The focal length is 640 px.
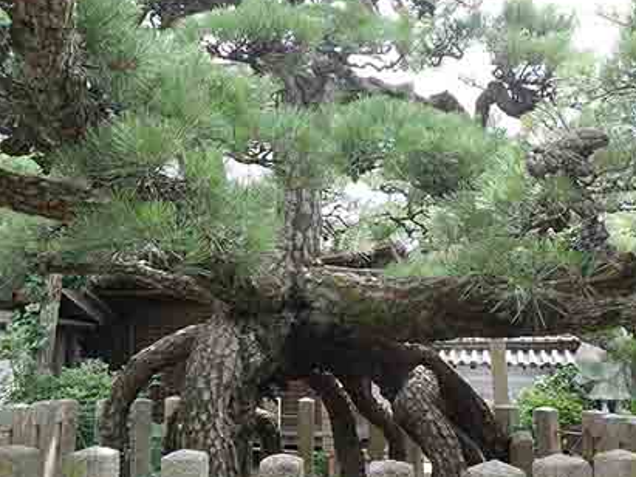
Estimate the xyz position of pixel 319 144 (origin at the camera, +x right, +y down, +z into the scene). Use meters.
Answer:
(0.00, -0.52, 3.68)

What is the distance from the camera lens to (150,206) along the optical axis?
2.64 metres

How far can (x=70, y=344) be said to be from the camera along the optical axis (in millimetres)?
11610

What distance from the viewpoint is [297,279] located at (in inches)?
173

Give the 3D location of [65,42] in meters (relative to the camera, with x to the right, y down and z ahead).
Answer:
(-0.93, -0.71, 2.32)

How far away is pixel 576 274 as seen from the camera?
3.32m

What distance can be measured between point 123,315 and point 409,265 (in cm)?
967

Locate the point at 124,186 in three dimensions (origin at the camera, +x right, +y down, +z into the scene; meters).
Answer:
(-0.84, -0.22, 2.73)

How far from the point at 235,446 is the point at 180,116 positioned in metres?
2.04

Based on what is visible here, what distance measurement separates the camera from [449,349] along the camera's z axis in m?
13.1

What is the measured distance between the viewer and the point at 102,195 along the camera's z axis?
112 inches

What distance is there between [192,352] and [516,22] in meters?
3.38

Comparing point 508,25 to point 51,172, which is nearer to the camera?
point 51,172

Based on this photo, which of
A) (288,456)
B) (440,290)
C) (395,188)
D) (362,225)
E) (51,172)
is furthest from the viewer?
(362,225)

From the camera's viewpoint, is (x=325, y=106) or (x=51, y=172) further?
(x=325, y=106)

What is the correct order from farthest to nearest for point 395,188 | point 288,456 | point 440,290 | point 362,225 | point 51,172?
point 362,225
point 395,188
point 440,290
point 51,172
point 288,456

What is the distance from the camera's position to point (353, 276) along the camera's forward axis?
4340 mm

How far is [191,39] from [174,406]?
3586 mm

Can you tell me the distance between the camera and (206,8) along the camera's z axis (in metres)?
5.03

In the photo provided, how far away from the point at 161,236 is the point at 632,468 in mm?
2083

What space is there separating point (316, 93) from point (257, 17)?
123 cm

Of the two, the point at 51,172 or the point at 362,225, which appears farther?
the point at 362,225

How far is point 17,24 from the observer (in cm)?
220
